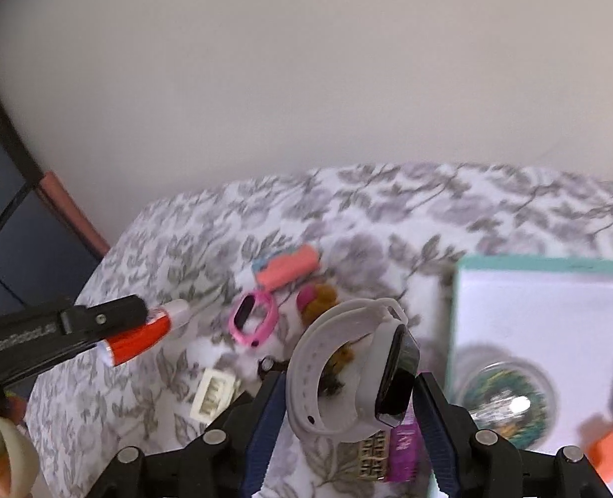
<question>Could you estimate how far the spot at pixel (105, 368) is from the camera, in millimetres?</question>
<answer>It's roughly 381 mm from the lens.</answer>
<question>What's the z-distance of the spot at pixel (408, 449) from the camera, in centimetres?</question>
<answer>Its depth is about 16.4 cm.</answer>
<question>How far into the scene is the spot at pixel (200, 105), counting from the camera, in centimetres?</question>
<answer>Depth: 52.7 cm.</answer>
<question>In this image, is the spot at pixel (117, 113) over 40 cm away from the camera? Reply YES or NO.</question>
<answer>YES</answer>
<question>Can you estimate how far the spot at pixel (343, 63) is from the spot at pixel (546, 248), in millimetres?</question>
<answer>roughly 341 mm</answer>
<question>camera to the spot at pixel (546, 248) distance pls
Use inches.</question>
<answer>The spot at pixel (546, 248) sits about 9.1 in away.</answer>
